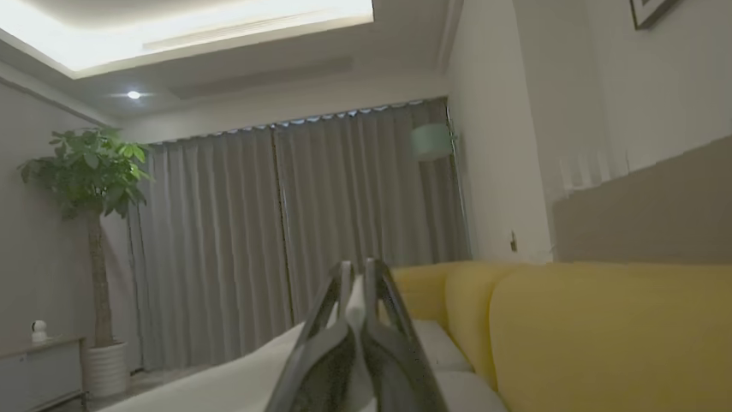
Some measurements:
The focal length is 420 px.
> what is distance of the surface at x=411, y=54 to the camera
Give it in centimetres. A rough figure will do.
~351cm
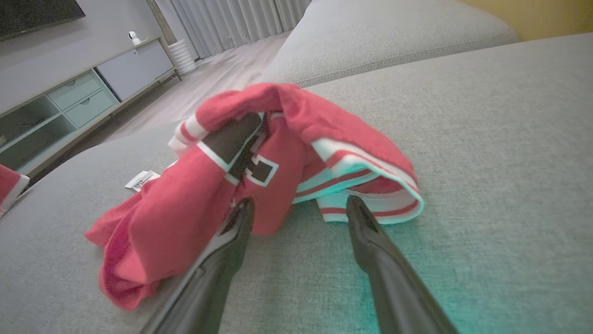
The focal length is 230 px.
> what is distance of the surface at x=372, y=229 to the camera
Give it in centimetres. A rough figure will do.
~9cm
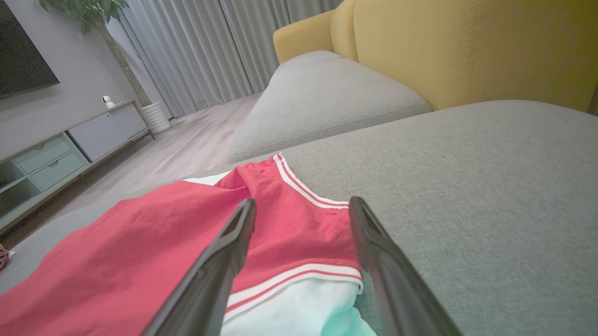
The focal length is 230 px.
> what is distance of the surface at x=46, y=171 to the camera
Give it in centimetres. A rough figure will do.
~165cm
